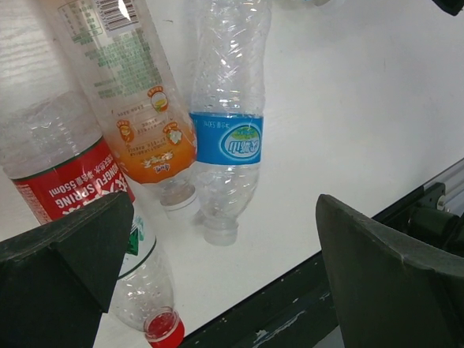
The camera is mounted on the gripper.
Which way must the orange bottle move to be centred horizontally in the photo, right or left?
right
For moving the blue label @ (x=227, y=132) to the orange bottle, state the direction in the image: up or down.
up
In the photo, does the orange bottle lie right or left of the blue label?
left
